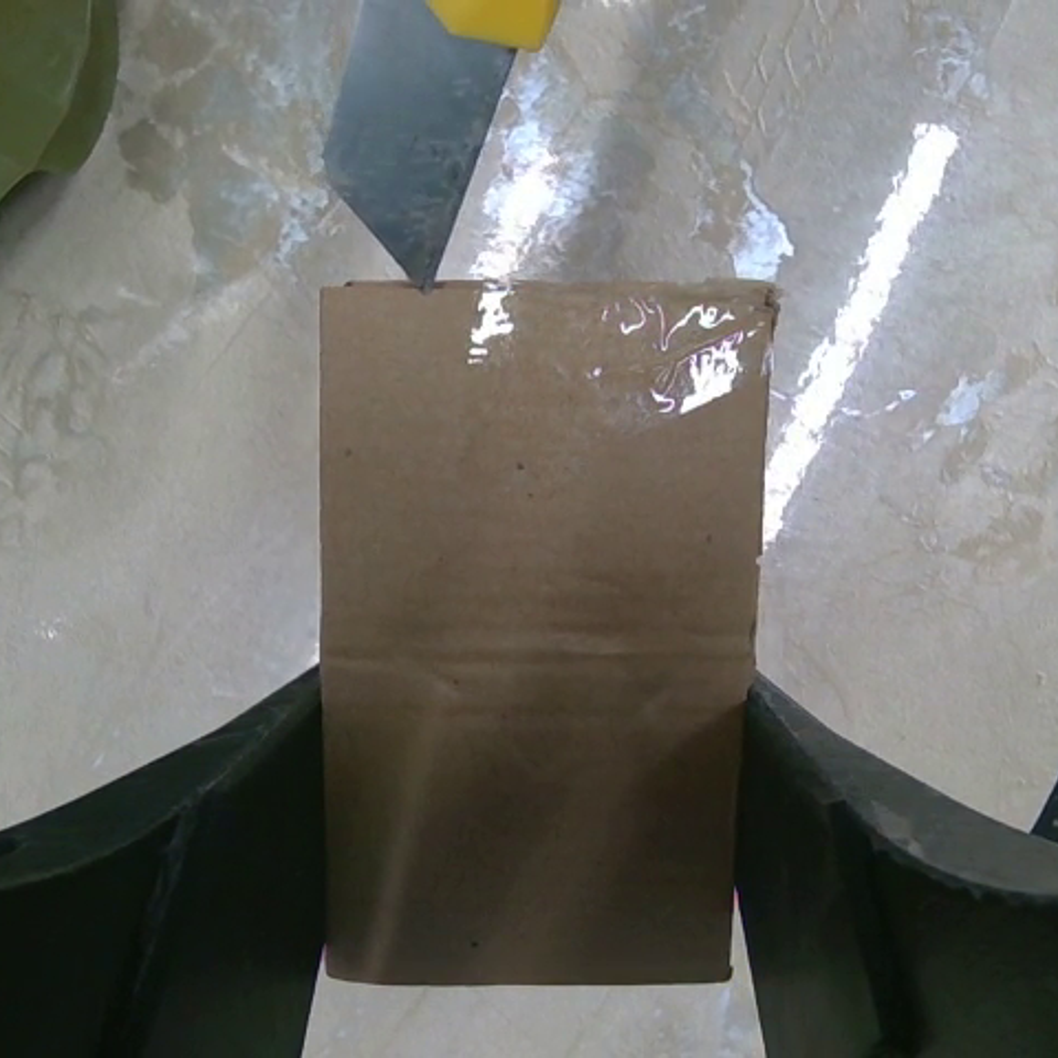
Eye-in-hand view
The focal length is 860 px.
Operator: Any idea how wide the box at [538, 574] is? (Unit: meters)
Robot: 0.061
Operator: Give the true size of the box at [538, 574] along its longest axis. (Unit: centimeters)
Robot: 10.0
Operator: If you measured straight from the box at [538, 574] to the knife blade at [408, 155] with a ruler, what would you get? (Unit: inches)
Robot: 2.2
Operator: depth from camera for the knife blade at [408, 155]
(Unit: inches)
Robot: 4.0
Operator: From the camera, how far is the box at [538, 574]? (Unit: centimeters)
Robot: 11.9
